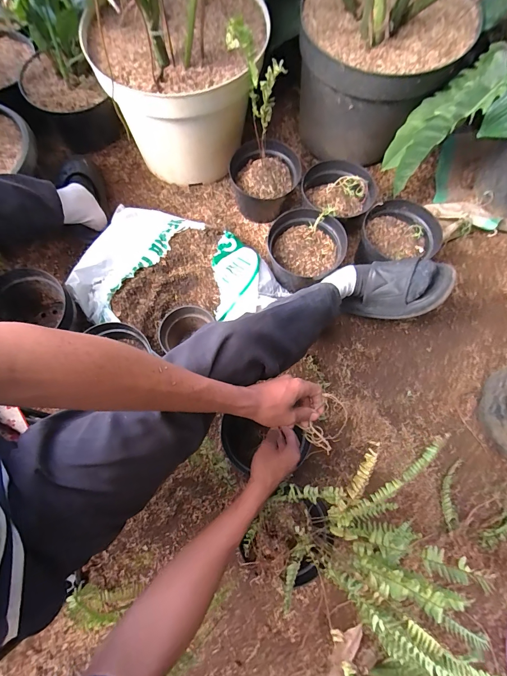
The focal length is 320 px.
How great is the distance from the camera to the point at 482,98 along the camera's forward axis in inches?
27.14

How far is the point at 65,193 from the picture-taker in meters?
0.746

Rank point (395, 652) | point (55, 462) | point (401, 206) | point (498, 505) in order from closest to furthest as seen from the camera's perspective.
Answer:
1. point (55, 462)
2. point (395, 652)
3. point (498, 505)
4. point (401, 206)

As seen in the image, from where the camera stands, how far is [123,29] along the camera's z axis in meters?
0.721

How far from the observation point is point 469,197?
3.057 feet

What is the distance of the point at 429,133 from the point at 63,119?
0.874 m

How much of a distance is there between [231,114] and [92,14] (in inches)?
13.71

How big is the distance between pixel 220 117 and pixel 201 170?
0.154m

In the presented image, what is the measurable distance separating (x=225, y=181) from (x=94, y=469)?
84.9 cm

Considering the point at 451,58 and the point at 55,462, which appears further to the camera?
the point at 451,58

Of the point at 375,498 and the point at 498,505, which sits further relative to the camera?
the point at 498,505

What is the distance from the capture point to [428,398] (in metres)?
0.776

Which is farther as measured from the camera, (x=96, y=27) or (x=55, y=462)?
(x=96, y=27)

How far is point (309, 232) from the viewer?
786mm

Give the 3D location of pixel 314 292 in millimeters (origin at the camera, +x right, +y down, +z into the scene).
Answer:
(112, -82, 624)

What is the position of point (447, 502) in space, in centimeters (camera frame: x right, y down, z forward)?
(39.2, 33.9, 66.1)

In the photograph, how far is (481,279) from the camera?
2.882 ft

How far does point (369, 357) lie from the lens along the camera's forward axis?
2.632ft

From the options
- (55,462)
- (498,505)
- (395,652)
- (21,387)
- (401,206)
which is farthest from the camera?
(401,206)

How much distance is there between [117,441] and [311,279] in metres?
0.527

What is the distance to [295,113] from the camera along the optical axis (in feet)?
3.345

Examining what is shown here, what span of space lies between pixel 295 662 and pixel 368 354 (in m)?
0.659

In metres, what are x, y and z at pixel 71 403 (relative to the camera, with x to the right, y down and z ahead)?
(-0.165, 0.061, 0.270)
